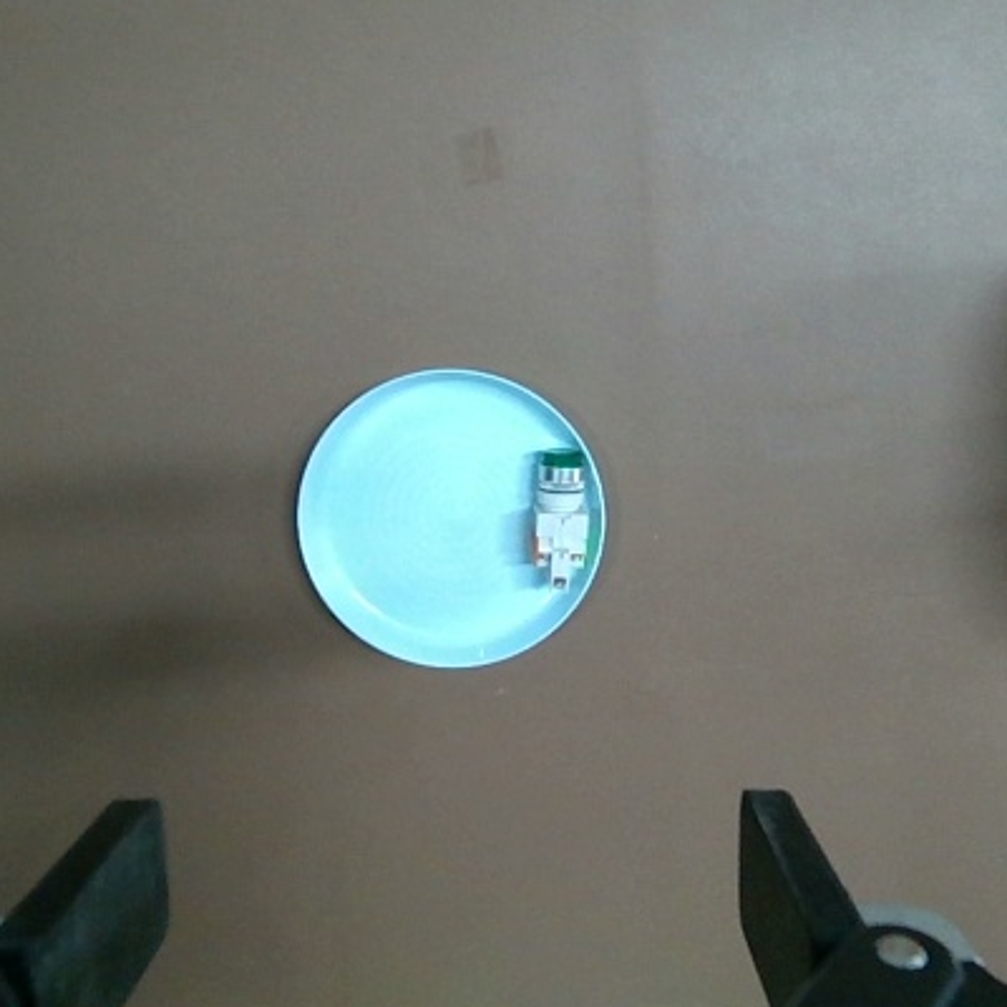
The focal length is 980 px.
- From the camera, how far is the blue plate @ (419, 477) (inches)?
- Roughly 23.4 in.
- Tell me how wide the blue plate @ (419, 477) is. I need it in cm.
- Roughly 18.4 cm.
